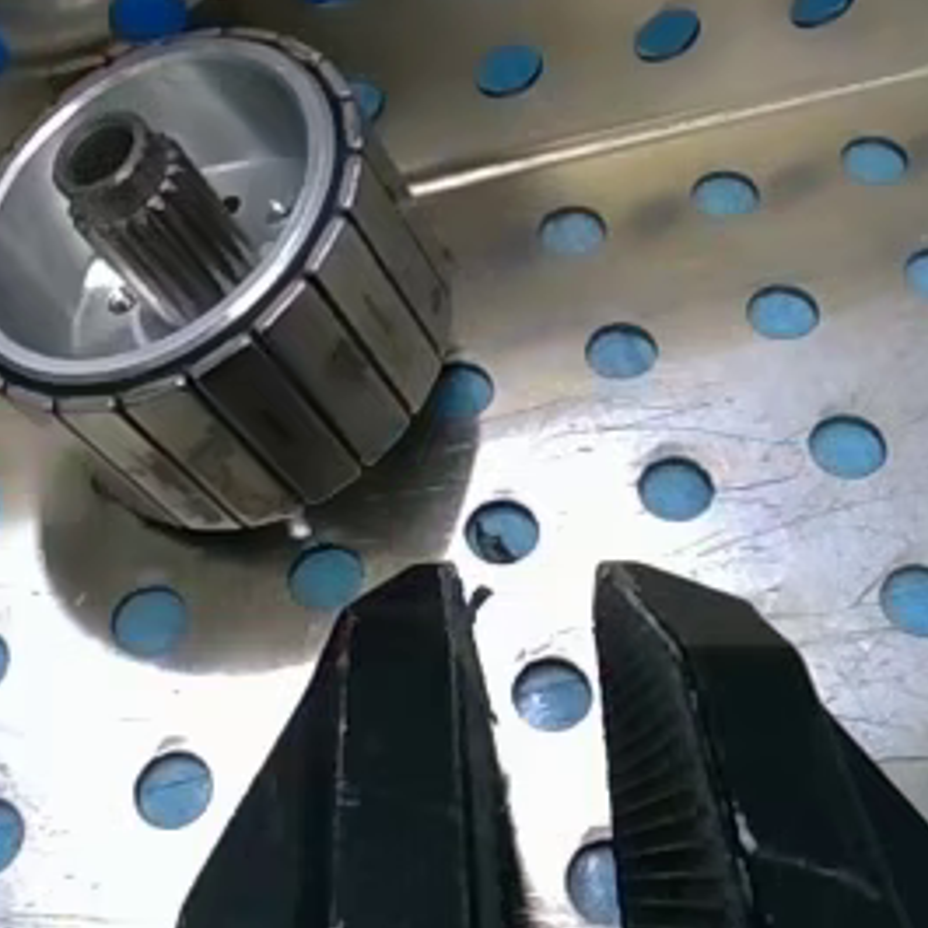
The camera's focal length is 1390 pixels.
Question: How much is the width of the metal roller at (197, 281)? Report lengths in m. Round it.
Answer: about 0.04 m

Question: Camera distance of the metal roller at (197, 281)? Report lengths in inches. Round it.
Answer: about 4 in

